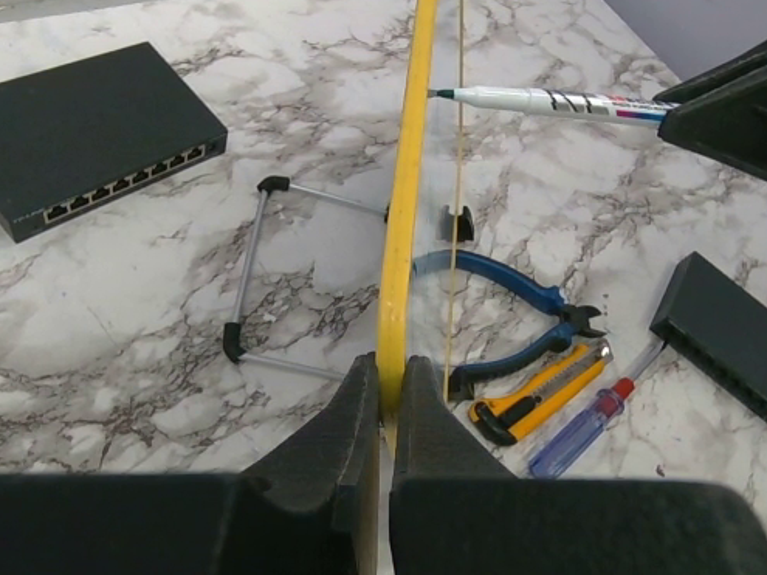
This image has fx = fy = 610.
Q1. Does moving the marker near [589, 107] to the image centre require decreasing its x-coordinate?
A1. yes

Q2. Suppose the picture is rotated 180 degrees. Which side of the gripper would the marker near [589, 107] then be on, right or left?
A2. left

